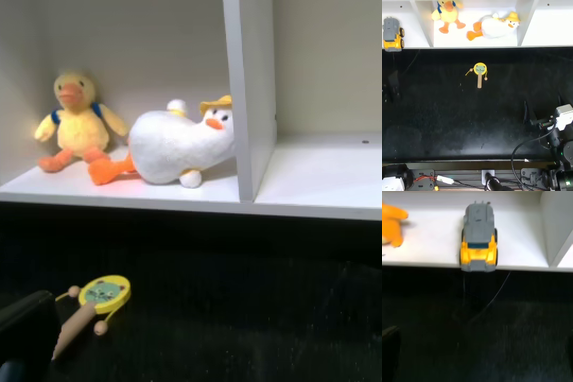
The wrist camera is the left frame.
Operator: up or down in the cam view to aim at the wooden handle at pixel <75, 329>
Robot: down
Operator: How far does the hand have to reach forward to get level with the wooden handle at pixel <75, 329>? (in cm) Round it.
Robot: 13
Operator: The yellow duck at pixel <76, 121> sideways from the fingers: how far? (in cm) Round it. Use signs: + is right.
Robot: -20
